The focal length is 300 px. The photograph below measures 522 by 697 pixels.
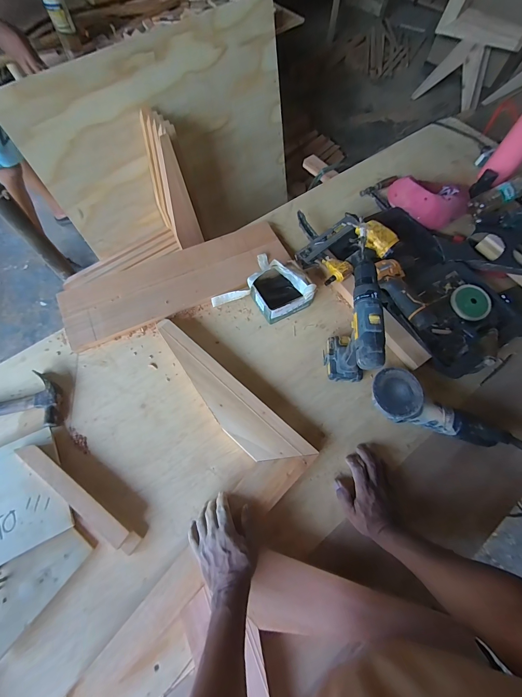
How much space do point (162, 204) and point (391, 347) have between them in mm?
1001

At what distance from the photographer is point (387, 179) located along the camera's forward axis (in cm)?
94.2

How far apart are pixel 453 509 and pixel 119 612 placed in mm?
669

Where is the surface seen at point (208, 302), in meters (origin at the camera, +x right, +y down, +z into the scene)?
(-0.136, -0.118, 0.776)

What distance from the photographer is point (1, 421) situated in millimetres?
654

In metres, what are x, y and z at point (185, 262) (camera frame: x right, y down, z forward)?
(-0.202, -0.230, 0.808)

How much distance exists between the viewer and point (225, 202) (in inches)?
53.08

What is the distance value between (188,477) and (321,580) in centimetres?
30.2

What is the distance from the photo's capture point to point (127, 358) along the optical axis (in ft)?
2.347

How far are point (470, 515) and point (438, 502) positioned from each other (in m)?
0.061

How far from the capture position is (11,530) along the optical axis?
544 millimetres

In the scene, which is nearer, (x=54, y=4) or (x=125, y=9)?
(x=54, y=4)

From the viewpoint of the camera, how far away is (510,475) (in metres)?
0.636

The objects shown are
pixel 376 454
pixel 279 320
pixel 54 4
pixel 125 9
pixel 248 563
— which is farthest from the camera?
pixel 125 9

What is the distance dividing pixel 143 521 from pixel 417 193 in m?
1.027

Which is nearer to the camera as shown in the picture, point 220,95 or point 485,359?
point 485,359

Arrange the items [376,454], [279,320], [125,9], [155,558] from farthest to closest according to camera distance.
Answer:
[125,9], [279,320], [376,454], [155,558]

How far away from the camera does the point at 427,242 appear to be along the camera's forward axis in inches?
32.89

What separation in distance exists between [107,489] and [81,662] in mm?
256

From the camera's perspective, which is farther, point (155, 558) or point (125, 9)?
point (125, 9)

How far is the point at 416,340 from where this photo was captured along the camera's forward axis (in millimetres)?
733

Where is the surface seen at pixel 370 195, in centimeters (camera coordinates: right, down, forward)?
(33.1, -46.2, 90.8)

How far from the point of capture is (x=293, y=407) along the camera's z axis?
667mm
